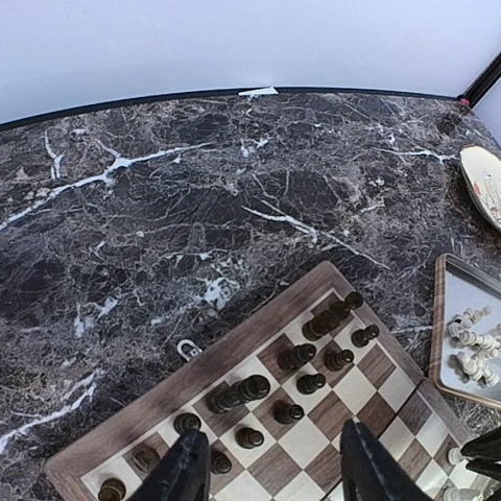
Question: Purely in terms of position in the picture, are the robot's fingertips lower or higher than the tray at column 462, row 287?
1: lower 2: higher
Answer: 1

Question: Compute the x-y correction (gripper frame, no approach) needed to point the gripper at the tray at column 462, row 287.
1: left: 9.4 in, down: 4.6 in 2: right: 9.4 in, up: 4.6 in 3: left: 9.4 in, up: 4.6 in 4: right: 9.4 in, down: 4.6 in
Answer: 4

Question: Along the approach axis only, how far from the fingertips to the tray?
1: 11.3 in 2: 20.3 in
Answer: 1

